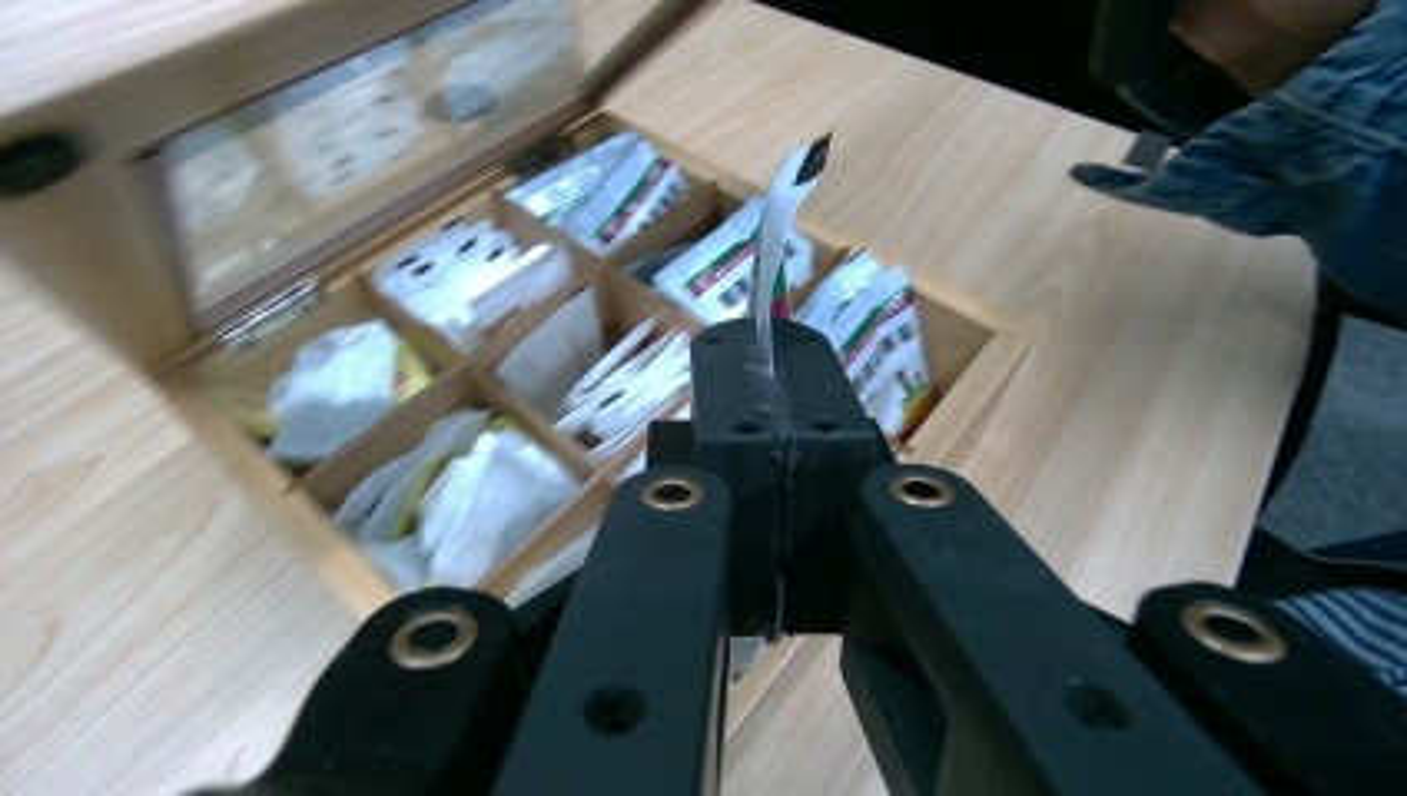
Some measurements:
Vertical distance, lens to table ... 0.269 m
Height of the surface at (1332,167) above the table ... 0.122 m
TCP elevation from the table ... 0.180 m
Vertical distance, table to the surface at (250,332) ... 0.068 m
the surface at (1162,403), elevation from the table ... 0.000 m
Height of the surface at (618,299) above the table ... 0.059 m
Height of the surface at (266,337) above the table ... 0.066 m
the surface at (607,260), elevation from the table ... 0.071 m
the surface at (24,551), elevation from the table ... 0.000 m
